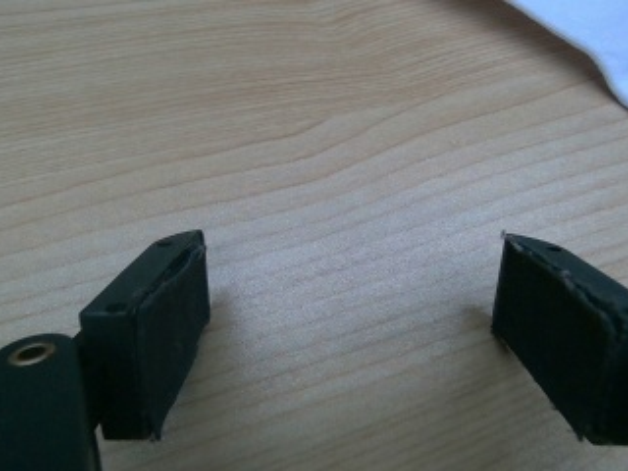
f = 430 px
<question>How far is point (x=570, y=110) from me, looking through this camera in centimetres? Roughly is fine.</question>
<answer>14 cm</answer>
<question>Compute the norm of the vector from point (x=575, y=53) to point (x=128, y=146). (in centimetres) Roughly is fine.</question>
<answer>16 cm</answer>
<question>Which sits closer to the camera, point (x=575, y=53) or point (x=128, y=146), in this frame?</question>
<answer>Point (x=128, y=146)</answer>
<question>How far back from point (x=366, y=424) is point (x=260, y=140) along the optical axis in centimetres? Roughly is fine.</question>
<answer>4 cm</answer>
